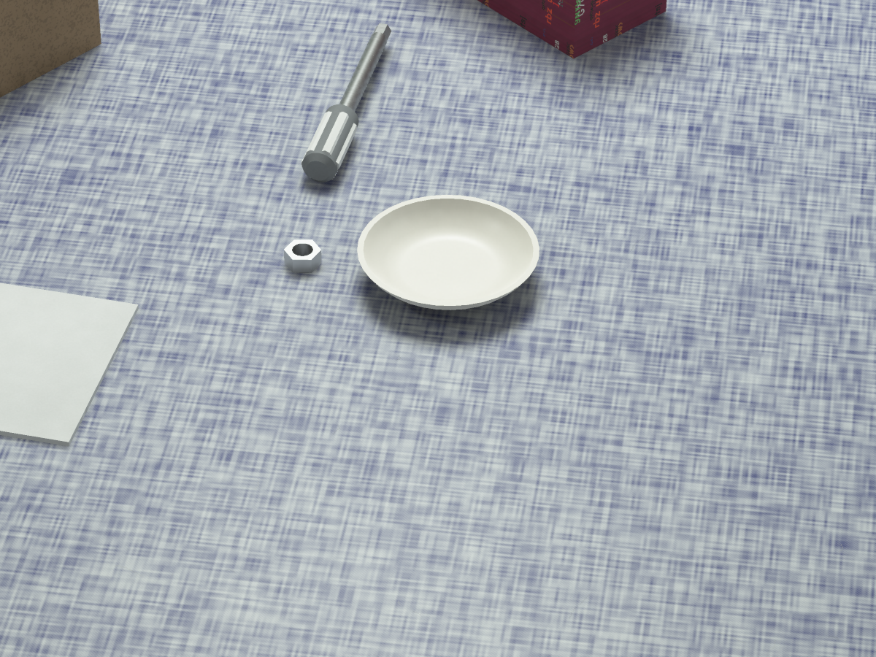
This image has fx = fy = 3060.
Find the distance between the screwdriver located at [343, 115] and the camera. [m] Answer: 1.58 m
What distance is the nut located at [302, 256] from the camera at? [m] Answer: 1.51 m
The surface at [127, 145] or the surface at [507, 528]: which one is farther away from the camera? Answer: the surface at [127, 145]
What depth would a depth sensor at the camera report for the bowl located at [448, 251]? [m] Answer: 1.52 m
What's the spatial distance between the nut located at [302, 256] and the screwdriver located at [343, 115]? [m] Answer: 0.11 m
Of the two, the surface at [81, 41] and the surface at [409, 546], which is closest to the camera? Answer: the surface at [409, 546]
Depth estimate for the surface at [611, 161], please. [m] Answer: 1.59 m
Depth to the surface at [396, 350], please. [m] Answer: 1.47 m
